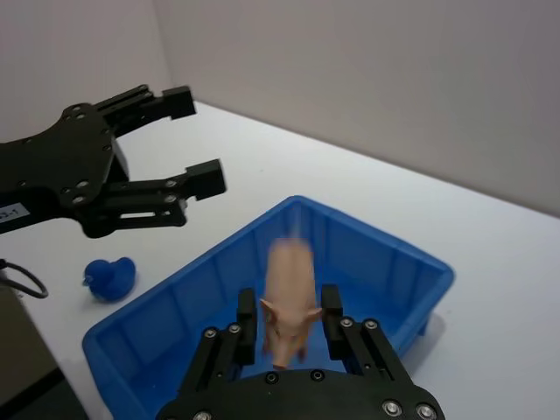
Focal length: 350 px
The z-distance from the camera to the pig near x=289, y=293 is 161 mm.
For the surface at x=159, y=89 versus the surface at x=313, y=249, the deeper object is the surface at x=159, y=89.
Relative to the camera, the surface at x=116, y=88 sits at a depth of 774 mm.
The vector from the pig near x=289, y=293 to the surface at x=313, y=249 has a length of 225 mm.
As the crow flies, the surface at x=159, y=89 to the surface at x=115, y=280 is 631 mm.
The vector from the surface at x=116, y=88 to the surface at x=517, y=262 has a length of 814 mm.
In the real scene, the surface at x=411, y=84 and the surface at x=213, y=94 are separated by 462 mm, point to point.
The distance from the camera to the surface at x=115, y=280 is 355 mm.
